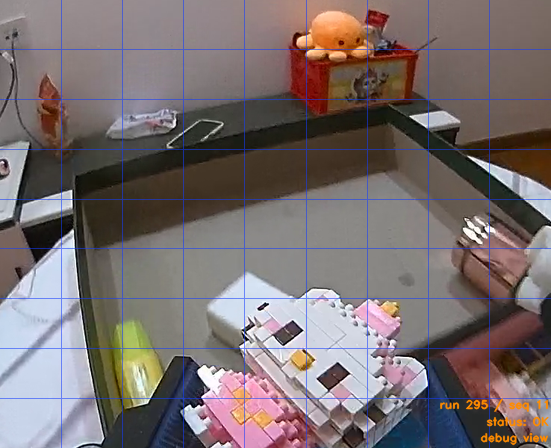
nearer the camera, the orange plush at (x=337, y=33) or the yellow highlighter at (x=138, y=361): The yellow highlighter.
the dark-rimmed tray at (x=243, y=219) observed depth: 35.8 centimeters.
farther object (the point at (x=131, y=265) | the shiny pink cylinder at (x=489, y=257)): The point at (x=131, y=265).
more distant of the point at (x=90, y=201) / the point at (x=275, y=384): The point at (x=90, y=201).
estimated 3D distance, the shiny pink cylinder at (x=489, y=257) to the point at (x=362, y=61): 102.4 centimeters.
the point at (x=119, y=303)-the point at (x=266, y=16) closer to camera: The point at (x=119, y=303).
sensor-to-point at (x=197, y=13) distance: 115.8 centimeters.
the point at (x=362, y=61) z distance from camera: 117.5 centimeters.
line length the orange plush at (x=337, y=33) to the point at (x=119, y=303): 102.9 centimeters.
